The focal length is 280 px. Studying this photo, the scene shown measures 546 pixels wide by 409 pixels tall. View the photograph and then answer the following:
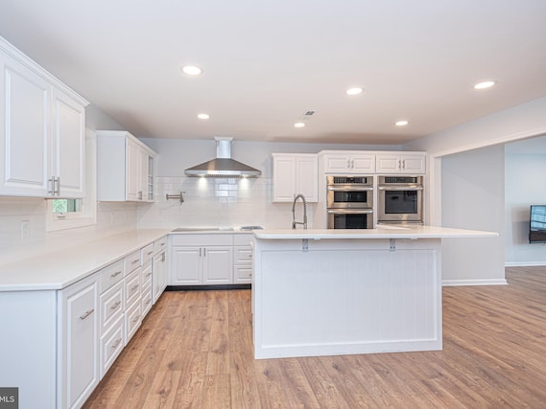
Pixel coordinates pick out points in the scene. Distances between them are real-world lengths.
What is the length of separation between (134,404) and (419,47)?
2.97 meters

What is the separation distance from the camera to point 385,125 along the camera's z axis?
3956 mm

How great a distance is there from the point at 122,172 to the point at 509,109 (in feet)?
14.4

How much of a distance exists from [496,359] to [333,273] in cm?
146

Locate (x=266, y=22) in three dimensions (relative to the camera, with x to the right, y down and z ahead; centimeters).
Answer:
(-4, -104, 162)

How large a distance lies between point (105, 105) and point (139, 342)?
8.11 feet

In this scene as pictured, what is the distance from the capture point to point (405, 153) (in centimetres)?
444

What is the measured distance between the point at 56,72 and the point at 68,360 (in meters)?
2.14

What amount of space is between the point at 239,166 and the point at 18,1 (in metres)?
3.02

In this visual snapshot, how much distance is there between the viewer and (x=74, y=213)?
2741 millimetres

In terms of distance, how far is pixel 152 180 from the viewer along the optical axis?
432 cm

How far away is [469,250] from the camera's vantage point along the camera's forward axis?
14.9 ft

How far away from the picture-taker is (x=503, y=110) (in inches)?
130

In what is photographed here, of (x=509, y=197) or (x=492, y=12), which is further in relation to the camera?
(x=509, y=197)

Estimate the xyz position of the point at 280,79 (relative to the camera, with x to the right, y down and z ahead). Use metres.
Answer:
(0.06, -1.05, 2.38)

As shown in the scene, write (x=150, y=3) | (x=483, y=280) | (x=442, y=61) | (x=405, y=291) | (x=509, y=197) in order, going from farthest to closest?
(x=509, y=197) → (x=483, y=280) → (x=405, y=291) → (x=442, y=61) → (x=150, y=3)

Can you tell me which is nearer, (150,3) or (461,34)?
(150,3)

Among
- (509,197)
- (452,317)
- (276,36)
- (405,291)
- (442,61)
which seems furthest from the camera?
(509,197)

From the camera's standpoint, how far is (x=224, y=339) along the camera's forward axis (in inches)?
104

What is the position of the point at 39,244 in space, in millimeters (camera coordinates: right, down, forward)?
(-1836, 317, 2135)

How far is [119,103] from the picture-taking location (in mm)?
2941

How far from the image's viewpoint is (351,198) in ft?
14.4

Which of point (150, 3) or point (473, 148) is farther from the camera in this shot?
point (473, 148)
